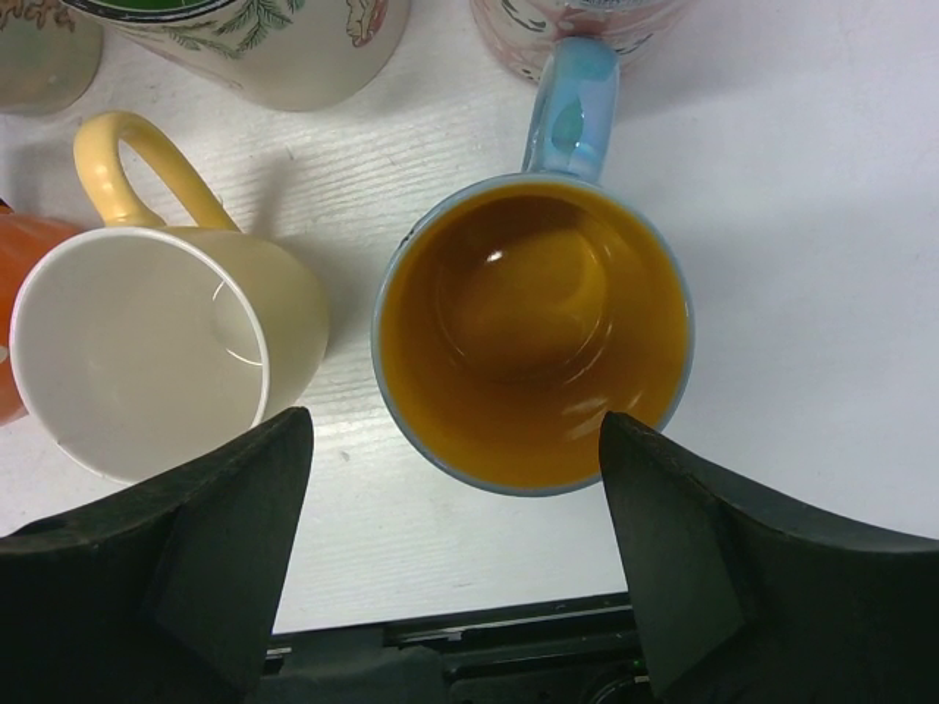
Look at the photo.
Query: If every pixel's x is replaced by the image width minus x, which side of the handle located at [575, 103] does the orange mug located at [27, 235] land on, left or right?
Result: Right
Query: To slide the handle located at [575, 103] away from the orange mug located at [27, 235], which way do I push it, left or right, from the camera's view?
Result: Right
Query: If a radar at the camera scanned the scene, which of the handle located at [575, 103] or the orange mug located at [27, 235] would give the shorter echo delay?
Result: The handle
